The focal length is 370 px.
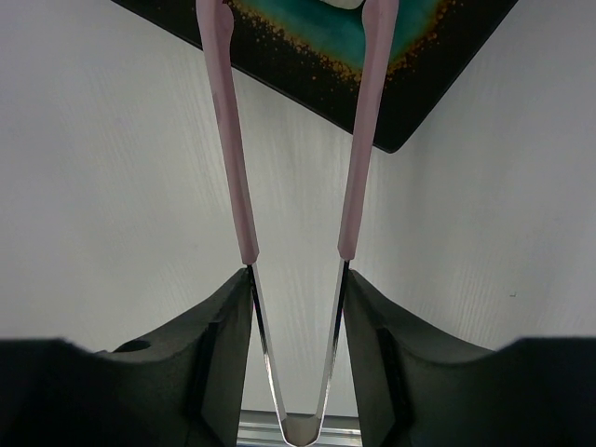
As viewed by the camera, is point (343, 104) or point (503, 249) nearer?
point (343, 104)

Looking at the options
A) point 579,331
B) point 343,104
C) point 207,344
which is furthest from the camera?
point 579,331

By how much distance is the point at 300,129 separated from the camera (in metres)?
0.21

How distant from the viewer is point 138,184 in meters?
0.24

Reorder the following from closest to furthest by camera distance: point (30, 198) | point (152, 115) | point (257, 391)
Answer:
point (152, 115)
point (30, 198)
point (257, 391)

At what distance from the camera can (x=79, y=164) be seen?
0.773ft

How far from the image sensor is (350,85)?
0.17 metres

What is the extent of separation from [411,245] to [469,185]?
0.179 feet

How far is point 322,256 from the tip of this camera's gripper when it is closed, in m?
0.11

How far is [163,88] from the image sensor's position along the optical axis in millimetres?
200

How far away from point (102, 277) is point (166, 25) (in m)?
0.22

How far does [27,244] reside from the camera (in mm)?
285

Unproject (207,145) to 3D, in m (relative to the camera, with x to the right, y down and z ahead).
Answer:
(-0.057, -0.049, 0.218)

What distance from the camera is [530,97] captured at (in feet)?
0.60

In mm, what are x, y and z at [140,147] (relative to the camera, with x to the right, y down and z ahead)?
(-100, -49, 224)

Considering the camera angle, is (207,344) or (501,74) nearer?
(207,344)

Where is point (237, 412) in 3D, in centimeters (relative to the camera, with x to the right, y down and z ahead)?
(-2.0, 5.7, 11.2)

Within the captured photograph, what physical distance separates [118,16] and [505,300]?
303 millimetres

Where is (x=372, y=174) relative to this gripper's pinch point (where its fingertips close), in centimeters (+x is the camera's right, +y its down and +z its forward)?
(4.4, -5.1, 6.9)

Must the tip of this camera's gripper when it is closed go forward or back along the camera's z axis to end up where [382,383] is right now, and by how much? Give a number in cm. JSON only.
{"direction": "back", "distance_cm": 7.1}

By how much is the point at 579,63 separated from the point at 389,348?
18.3 centimetres

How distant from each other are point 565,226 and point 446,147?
0.10m

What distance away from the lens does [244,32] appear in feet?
0.54

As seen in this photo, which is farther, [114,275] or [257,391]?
[257,391]

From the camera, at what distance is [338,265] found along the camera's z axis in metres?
0.27

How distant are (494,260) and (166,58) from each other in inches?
9.37

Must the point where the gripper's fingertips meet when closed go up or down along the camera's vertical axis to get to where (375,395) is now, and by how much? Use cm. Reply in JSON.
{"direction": "down", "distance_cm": 2.0}
